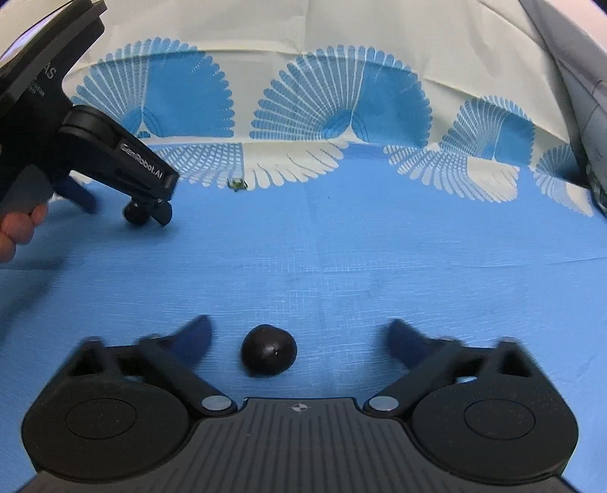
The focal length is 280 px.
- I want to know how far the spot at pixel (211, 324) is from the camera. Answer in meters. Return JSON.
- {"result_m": 0.142}
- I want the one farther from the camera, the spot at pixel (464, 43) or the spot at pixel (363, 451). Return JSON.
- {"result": "spot at pixel (464, 43)"}
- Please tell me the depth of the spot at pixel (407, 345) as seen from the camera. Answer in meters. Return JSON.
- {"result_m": 0.106}
